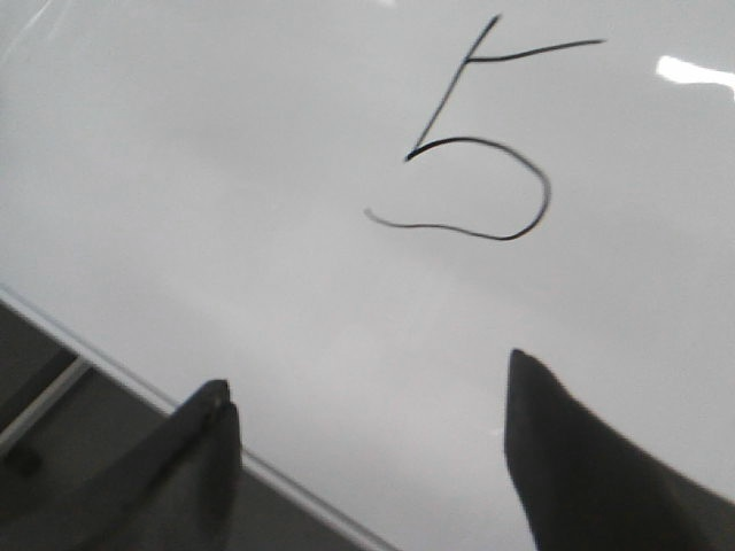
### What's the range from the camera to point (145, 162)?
45.3 centimetres

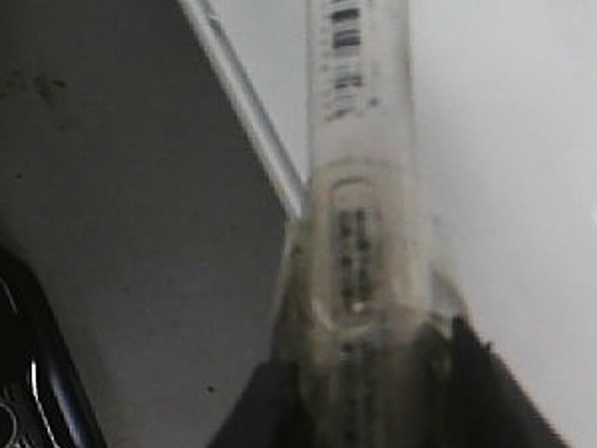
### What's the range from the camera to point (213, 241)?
113.9 centimetres

